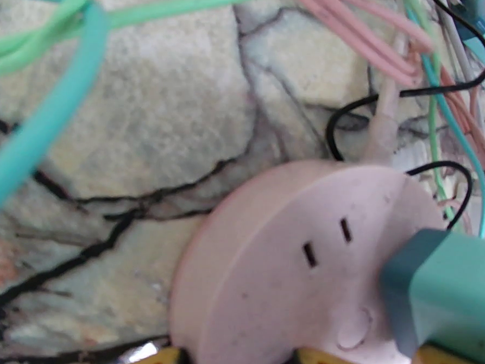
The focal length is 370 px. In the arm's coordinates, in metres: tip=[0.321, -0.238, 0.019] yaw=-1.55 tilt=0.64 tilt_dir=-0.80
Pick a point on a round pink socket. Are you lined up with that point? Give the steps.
Round pink socket: pixel (272, 265)
Spot straight below the gripper: (221, 351)
Offset right in the picture ~ 0.008 m
Offset up in the picture ~ 0.028 m
Picture right, in the arm's axes = (cos(yaw), sin(yaw)) = (cos(-1.55), sin(-1.55)) = (0.021, -1.000)
Picture up, in the arm's axes = (-sin(yaw), cos(yaw)) = (1.000, 0.021)
Move = offset right * picture right + offset up * picture up = 0.008 * (0.021, -1.000) + 0.028 * (1.000, 0.021) = (0.028, -0.007) m
New position = tip + move = (0.321, -0.238) + (0.028, -0.007) = (0.349, -0.245) m
Distance to move = sqrt(0.028**2 + (-0.007)**2) = 0.029 m
Lined up (within 0.02 m)? 0.029 >= 0.02, so no
